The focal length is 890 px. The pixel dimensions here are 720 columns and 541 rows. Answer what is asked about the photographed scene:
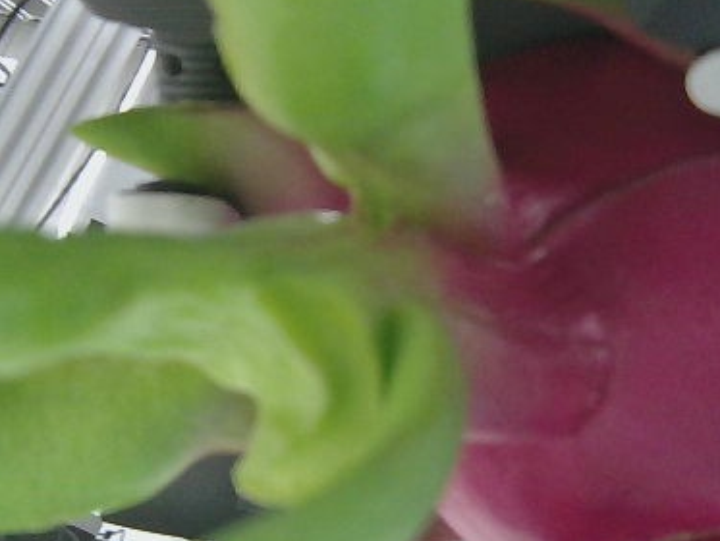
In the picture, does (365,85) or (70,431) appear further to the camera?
(70,431)

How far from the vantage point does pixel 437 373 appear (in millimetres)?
95

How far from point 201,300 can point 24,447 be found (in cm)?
3.1

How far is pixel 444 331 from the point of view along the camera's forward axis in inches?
3.84

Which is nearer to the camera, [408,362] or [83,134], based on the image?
[408,362]

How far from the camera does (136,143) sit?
123 millimetres

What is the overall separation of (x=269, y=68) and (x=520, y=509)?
0.068 m

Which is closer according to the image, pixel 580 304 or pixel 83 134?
pixel 580 304

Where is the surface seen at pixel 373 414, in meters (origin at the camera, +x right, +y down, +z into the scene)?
(0.001, 0.015, 0.094)

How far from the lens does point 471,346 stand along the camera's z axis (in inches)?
3.94

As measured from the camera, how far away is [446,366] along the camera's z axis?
9.6 cm

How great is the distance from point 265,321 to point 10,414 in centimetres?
3.5

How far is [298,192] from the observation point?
0.397 feet

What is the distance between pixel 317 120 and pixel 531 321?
36 millimetres

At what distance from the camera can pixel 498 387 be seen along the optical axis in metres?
0.103

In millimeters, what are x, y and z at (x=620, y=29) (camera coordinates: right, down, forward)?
(26, -24, 91)

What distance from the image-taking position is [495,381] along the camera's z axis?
0.337 ft

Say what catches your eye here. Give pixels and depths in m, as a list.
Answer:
- fruit (649,342): 0.107 m
